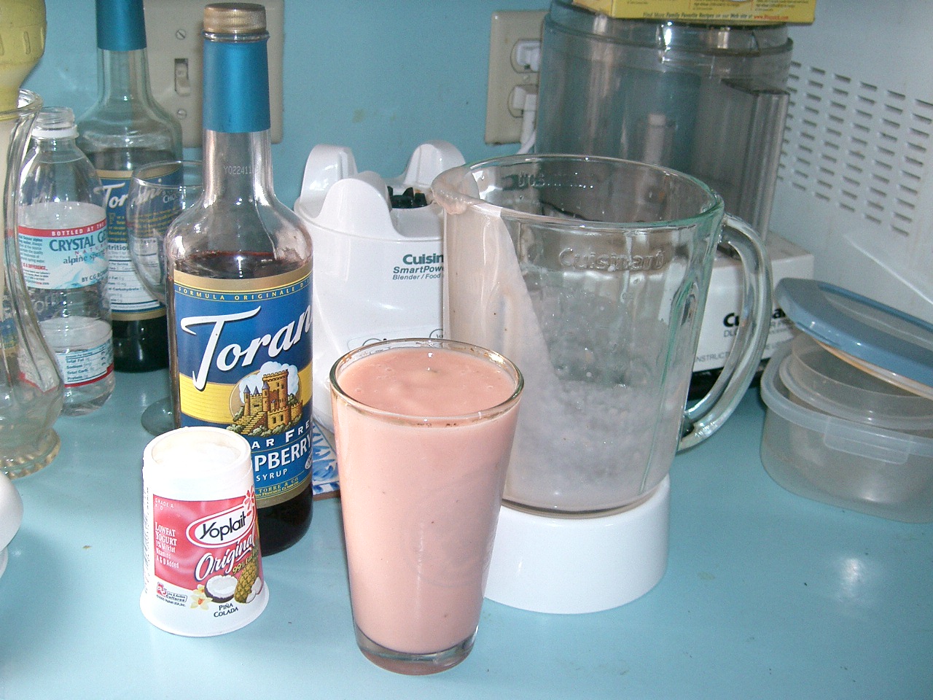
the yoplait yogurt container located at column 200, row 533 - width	5.5 centimeters.
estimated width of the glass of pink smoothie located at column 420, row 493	7.4 centimeters.
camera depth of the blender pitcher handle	77.2 centimeters.
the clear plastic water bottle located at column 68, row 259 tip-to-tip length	18.2 centimeters.
